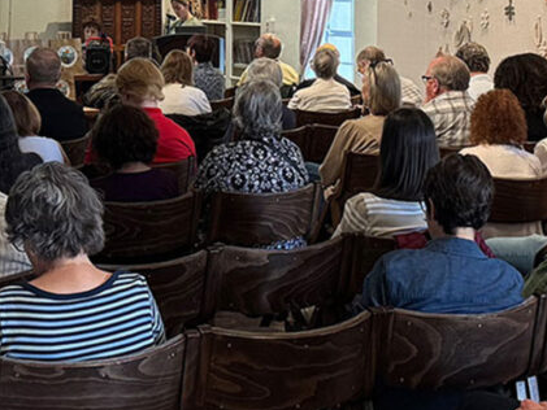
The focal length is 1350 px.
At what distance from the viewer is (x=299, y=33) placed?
45.4 feet

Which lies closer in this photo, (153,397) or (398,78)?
(153,397)

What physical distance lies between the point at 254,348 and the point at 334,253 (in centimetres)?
133

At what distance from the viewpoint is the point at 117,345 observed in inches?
115

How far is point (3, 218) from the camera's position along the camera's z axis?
3.70m

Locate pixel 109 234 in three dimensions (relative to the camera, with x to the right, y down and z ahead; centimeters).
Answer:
(-56, 10, 467)

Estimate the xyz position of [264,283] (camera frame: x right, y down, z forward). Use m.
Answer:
(-0.03, 0.23, 3.96)

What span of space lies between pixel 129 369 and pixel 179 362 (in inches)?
4.7

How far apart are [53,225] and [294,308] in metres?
1.37

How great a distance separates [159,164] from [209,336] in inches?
119

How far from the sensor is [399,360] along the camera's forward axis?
119 inches

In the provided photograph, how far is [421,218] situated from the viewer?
4506mm

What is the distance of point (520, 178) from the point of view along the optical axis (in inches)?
204

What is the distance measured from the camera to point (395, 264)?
336cm

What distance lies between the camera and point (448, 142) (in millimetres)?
6904

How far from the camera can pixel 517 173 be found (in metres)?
5.31

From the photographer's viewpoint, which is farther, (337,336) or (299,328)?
(299,328)

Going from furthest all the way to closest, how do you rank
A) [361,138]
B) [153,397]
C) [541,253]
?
[361,138] > [541,253] > [153,397]

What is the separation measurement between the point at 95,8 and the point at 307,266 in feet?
39.4

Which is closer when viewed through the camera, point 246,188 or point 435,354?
point 435,354

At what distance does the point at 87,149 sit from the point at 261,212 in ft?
5.26

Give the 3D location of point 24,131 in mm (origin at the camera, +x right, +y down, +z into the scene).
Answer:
(-1050, -311, 5717)

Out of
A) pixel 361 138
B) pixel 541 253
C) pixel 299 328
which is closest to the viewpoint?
pixel 541 253
